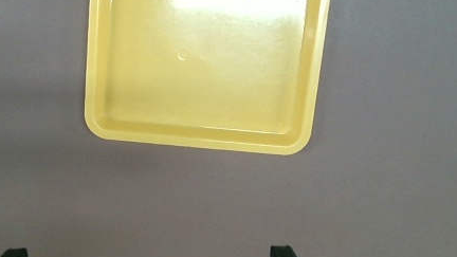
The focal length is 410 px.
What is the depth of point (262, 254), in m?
0.65
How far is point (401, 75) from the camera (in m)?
0.60
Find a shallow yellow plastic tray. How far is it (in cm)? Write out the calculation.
Location: (196, 136)
Opposite edges: (86, 44), (320, 64)
Span in the image = sqrt((320 - 86)^2 + (64 - 44)^2) = 235 px
Real span ≈ 33.5 cm
Depth = focal length * real span / span in the image = 410 * 33.5 / 235 = 58.4 cm
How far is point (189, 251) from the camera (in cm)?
65.8
